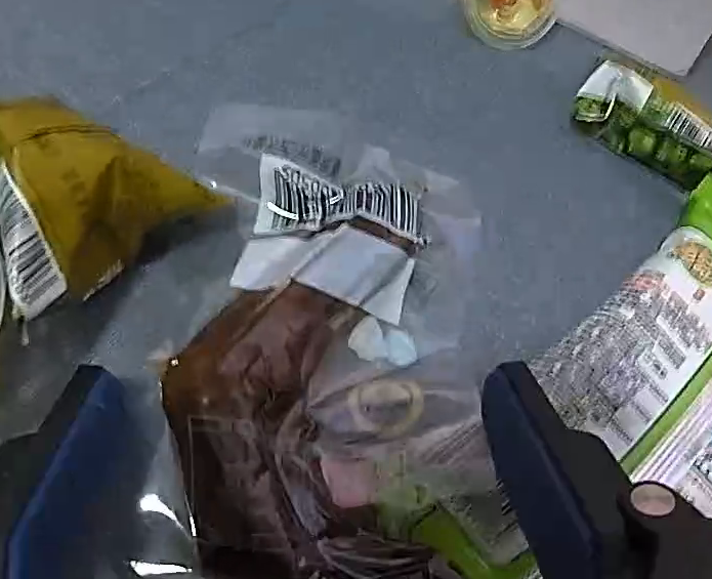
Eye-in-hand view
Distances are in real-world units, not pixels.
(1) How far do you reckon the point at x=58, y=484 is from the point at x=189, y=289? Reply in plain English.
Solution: Roughly 0.068 meters.
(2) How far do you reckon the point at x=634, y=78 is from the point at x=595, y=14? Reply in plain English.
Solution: Roughly 0.065 meters.
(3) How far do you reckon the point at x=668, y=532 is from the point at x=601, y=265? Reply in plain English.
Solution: Roughly 0.115 meters.
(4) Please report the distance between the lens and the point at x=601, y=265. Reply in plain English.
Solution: 0.175 meters, roughly.
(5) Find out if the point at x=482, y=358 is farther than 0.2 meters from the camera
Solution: Nope
